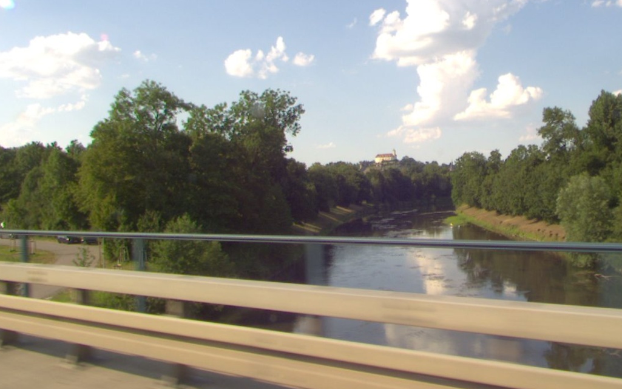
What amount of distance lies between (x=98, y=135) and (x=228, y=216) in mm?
17390

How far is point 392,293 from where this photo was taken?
3533 mm

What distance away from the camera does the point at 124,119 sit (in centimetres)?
7528

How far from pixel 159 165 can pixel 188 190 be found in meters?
4.37

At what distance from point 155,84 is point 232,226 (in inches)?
772

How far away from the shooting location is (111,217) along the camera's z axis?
68.4m

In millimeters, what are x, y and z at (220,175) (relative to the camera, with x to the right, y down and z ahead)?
(-10897, -2224, 75530)

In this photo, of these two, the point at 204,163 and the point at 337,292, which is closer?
the point at 337,292

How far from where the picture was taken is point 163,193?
239 ft

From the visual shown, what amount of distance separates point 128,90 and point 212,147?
11.6 metres

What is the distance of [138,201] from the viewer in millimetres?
72756

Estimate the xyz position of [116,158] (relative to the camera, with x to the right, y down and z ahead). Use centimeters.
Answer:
(-2139, -376, 6995)

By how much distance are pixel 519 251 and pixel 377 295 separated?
1109 millimetres

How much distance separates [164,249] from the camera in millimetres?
54169

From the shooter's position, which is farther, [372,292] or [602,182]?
[602,182]

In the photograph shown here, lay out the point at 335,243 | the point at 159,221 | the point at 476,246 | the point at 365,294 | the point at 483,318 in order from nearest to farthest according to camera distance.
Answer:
the point at 365,294
the point at 476,246
the point at 335,243
the point at 483,318
the point at 159,221

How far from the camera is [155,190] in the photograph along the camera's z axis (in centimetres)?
7080

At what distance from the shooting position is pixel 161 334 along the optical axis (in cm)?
4417

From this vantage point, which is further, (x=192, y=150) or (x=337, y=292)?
(x=192, y=150)

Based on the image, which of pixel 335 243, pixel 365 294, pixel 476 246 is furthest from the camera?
pixel 335 243

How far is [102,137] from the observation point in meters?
72.0

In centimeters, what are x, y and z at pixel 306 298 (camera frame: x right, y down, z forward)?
(-2, 63, 380)

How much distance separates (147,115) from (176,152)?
5.67m
